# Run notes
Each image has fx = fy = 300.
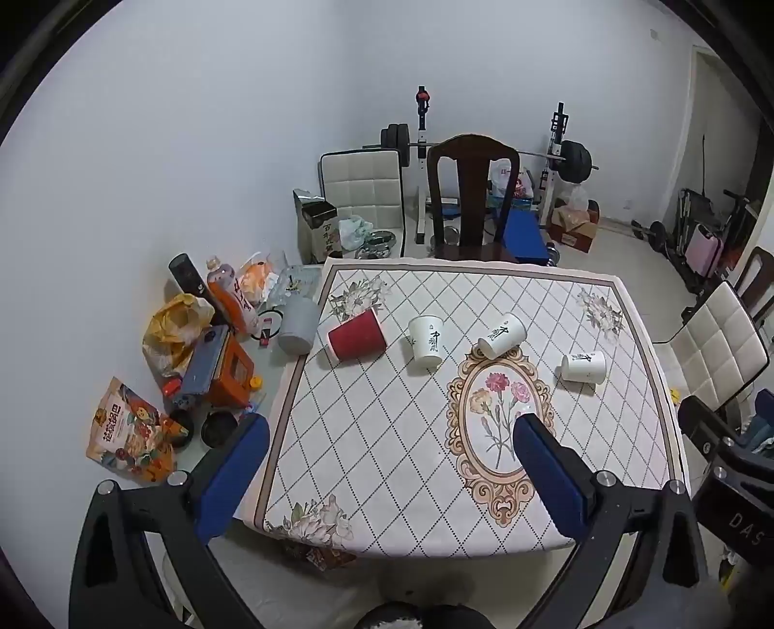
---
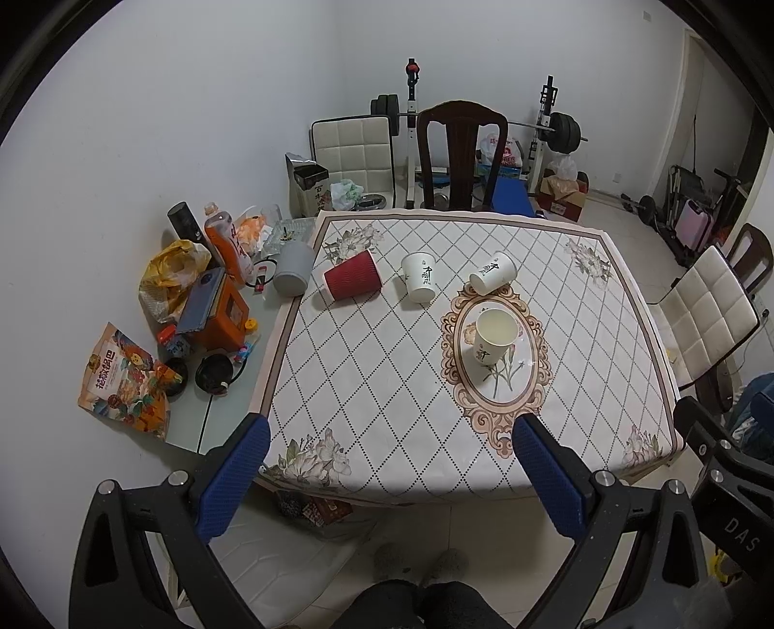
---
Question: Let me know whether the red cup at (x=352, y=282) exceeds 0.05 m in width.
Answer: Yes

